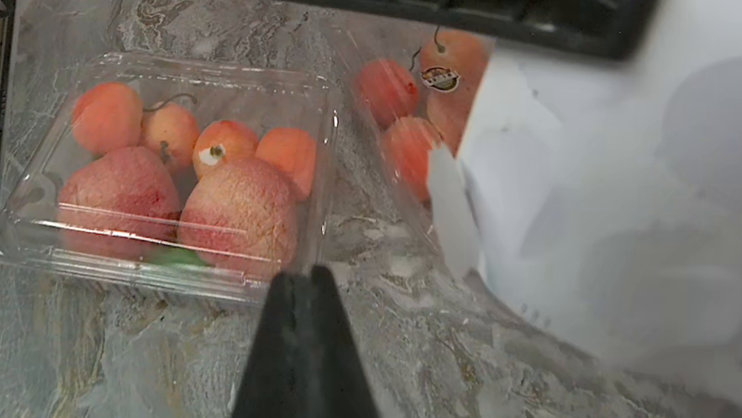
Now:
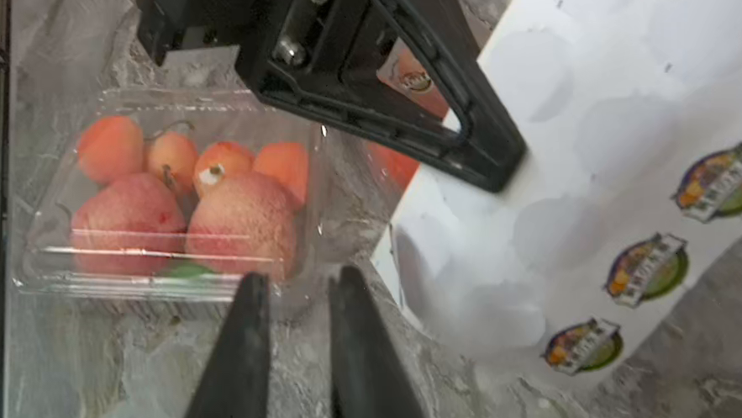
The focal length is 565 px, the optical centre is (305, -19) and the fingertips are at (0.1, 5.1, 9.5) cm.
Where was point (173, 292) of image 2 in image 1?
[160, 281]
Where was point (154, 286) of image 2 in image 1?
[140, 272]
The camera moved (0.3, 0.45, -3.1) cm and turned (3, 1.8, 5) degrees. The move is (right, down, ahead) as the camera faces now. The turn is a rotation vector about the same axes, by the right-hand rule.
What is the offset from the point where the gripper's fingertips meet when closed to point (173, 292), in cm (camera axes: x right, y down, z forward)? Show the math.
Match in image 1: (160, 281)
Lens distortion: small
With the camera's turn undone = (160, 281) rotated by (-3, -1.8, -5) degrees = (165, 336)
Disparity in y = 336 - 292 = 44 px
Pixels from centre = 336 - (-19) = 355 px
Depth = (focal length * move down - pixels from centre * move ahead) / disparity = (565 * 0.45 - 355 * (-3.1)) / 44 = (254.25 - (-1100.5)) / 44 = 1354.75 / 44 = 30.8 cm
Right of the camera ~ -7.2 cm
Down from the camera ~ 15.9 cm
Offset = (right, down, depth) - fingertips = (-7.2, 15.9, 30.8) - (0.1, 5.1, 9.5) = (-7.3, 10.8, 21.3) cm
Is that point where the fingertips would close? no
